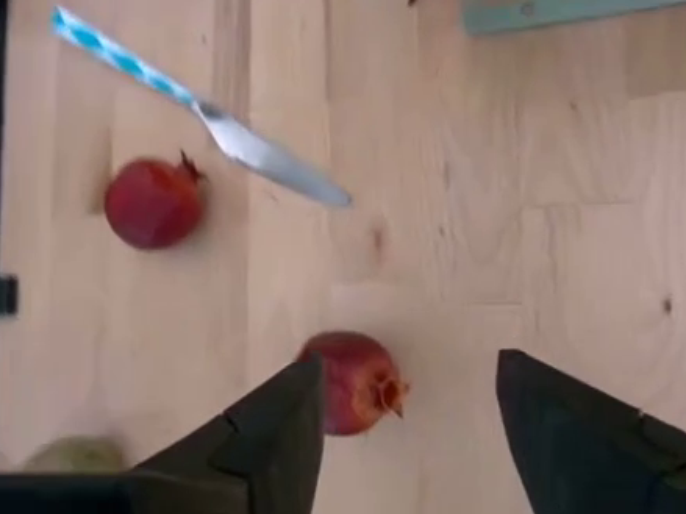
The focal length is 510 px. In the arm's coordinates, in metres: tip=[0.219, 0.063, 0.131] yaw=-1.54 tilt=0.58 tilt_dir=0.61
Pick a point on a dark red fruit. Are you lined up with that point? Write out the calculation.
Dark red fruit: pixel (350, 378)
Spot straight below the gripper: (481, 355)
Offset right in the image ≈ -0.047 m
Offset up in the image ≈ -0.010 m
Image right, in the arm's axes = (cos(yaw), sin(yaw)) = (cos(-1.54), sin(-1.54)) = (0.031, -1.000)
Image up, in the arm's axes = (-sin(yaw), cos(yaw)) = (1.000, 0.031)
Move = offset right × image right + offset up × image up = -0.047 × (0.031, -1.000) + (-0.010) × (1.000, 0.031) = (-0.011, 0.047) m
Target = tip + move = (0.219, 0.063) + (-0.011, 0.047) = (0.208, 0.110) m
Length of the move = √((-0.011)² + 0.047²) = 0.048 m
Lined up (within 0.02 m)? 0.048 ≥ 0.02, so no
